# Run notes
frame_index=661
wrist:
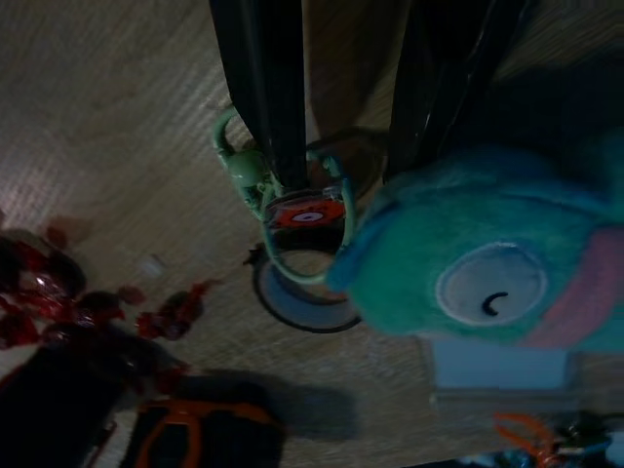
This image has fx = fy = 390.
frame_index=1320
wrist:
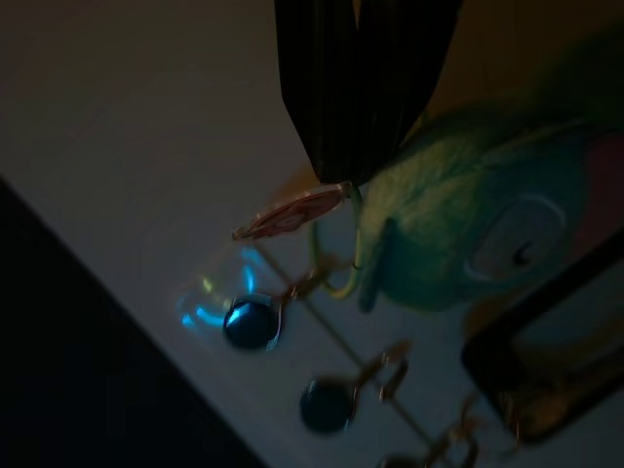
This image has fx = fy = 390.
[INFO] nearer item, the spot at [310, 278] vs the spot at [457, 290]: the spot at [457, 290]
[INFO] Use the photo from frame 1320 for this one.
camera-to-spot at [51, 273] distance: 7 inches
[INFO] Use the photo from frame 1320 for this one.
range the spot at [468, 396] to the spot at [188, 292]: 5 inches
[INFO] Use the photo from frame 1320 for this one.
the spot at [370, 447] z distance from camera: 7 inches
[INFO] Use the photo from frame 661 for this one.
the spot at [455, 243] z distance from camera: 3 inches
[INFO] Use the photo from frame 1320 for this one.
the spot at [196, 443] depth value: 7 inches
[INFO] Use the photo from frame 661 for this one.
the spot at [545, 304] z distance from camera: 3 inches
